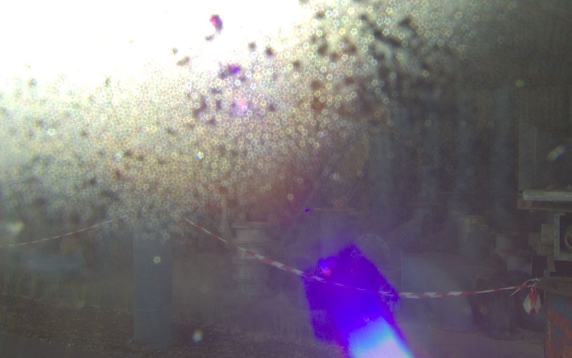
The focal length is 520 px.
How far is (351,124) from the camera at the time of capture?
12.4 meters

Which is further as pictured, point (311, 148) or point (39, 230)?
point (311, 148)

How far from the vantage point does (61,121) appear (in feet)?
23.1

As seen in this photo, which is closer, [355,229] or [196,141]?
[355,229]

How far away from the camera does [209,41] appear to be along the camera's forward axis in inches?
570

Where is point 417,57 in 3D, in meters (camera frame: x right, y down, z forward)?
(3.84, -3.41, 15.02)

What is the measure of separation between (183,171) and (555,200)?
14.6 m

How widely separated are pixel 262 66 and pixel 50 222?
10906 mm

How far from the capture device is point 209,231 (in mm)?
8197

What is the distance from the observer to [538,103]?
16.6 m

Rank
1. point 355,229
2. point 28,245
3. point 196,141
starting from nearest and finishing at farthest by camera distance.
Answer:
point 355,229 < point 28,245 < point 196,141

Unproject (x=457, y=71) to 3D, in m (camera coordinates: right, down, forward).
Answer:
(5.42, -3.25, 16.30)

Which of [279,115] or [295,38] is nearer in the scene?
[295,38]

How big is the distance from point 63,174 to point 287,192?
19.8ft

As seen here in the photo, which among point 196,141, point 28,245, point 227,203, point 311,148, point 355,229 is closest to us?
point 355,229

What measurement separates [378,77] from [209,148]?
6.63 m

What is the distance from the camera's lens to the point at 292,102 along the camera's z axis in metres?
20.1

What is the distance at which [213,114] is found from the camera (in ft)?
70.9

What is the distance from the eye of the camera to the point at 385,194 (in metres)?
6.88

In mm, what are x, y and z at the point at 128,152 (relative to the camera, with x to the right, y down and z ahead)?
(-4810, -799, 15660)

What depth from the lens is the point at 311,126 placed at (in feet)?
65.1

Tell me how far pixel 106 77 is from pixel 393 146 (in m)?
15.2

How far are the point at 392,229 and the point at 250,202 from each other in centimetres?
474
